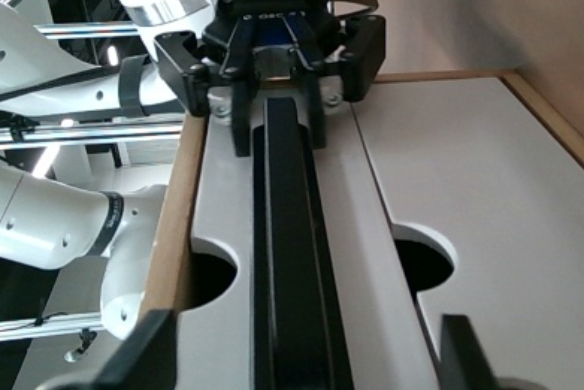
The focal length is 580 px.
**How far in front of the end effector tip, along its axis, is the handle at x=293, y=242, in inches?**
Something like 0.5 inches.

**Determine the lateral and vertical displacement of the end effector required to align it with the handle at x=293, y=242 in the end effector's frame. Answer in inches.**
You'd move 0.2 inches left and 0.9 inches up.

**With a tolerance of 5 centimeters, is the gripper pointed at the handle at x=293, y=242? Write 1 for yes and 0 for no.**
1

